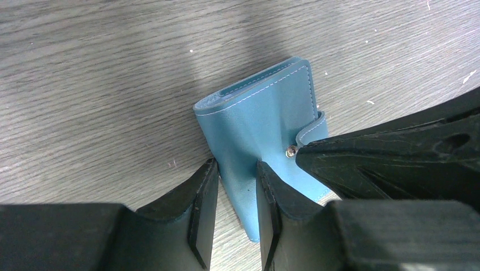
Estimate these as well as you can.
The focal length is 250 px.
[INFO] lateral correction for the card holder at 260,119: Right
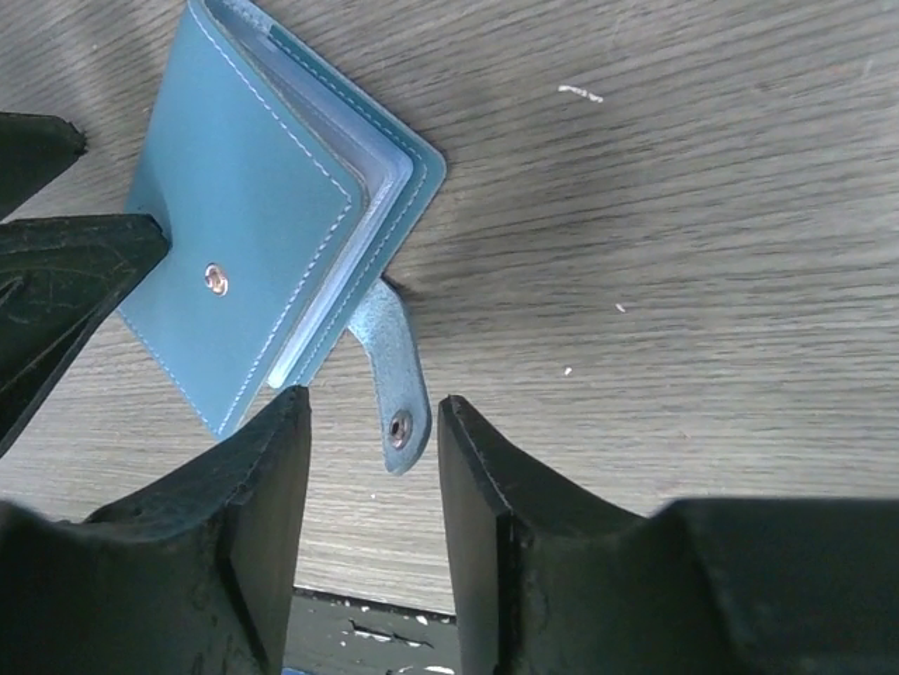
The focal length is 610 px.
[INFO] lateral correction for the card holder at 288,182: Left
